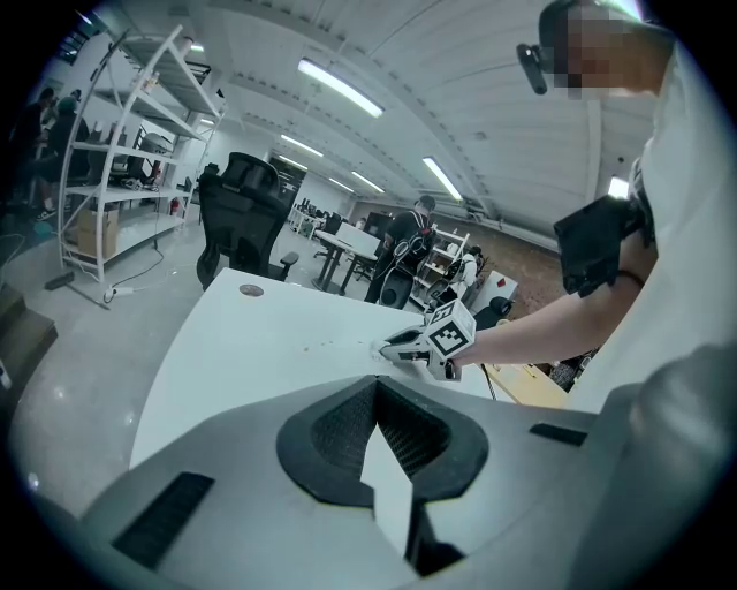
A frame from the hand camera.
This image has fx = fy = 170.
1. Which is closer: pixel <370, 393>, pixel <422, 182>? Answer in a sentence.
Of pixel <370, 393> and pixel <422, 182>, the one in front from the camera's view is pixel <370, 393>.
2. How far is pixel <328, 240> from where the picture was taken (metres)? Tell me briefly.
The scene depth at pixel <328, 240> is 2.12 m.
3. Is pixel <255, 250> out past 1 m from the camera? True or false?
false
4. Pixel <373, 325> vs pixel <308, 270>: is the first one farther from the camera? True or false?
false
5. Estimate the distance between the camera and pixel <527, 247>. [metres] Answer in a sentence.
In this image, the depth of pixel <527, 247> is roughly 2.80 m.
